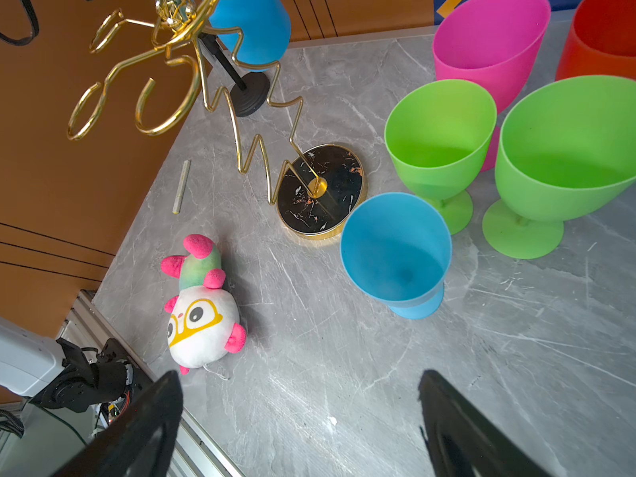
Estimate the camera's range to point (330, 39). Reply in plain English.
About 22.3 inches from the camera.
What's the z-distance of point (100, 126) from the camera? Reply in plain English.
It's about 23.6 inches away.
Measure how far point (53, 251) and point (330, 39) are from each other. Reply in plain English.
Approximately 30.7 inches.
